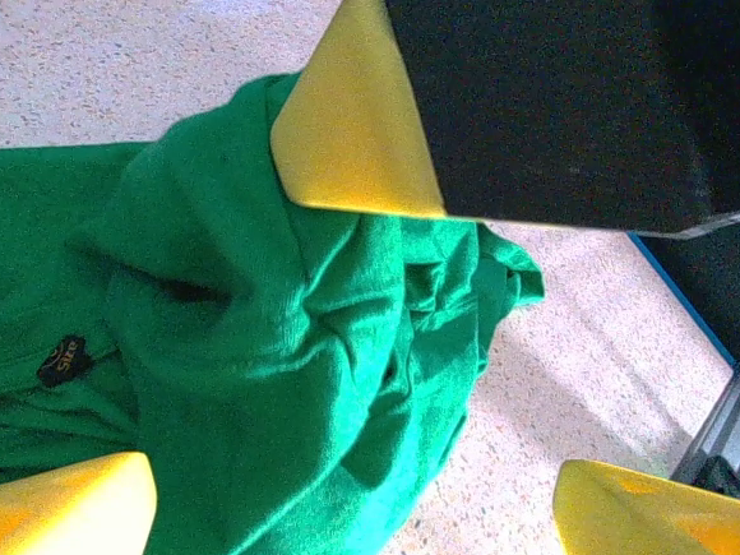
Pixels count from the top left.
Question: The small dark label: how wide? Tell me briefly.
Answer: Something like 1.2 cm.

